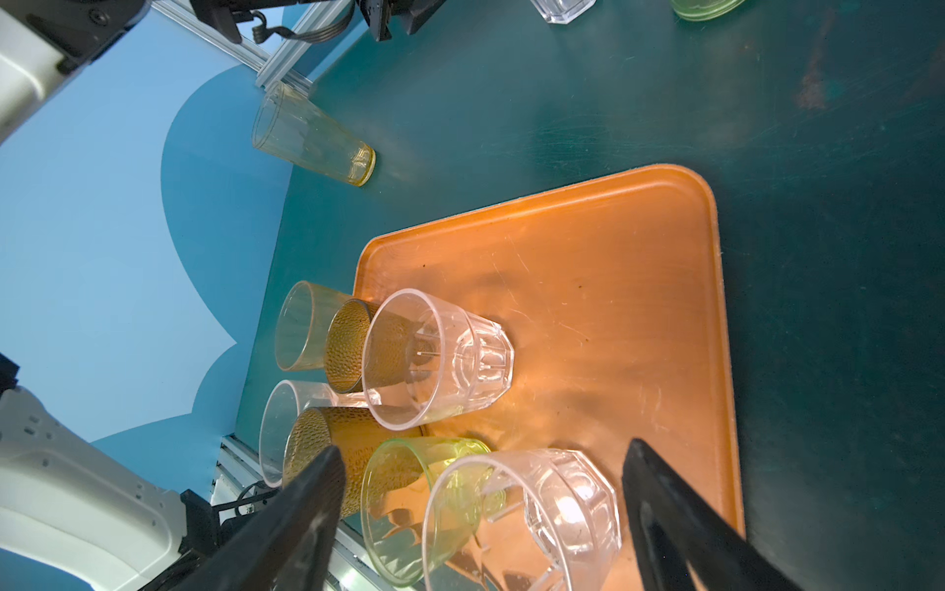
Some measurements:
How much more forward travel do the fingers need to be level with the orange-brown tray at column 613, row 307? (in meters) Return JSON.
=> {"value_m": 0.13}
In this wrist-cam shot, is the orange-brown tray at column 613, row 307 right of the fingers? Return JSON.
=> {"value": true}
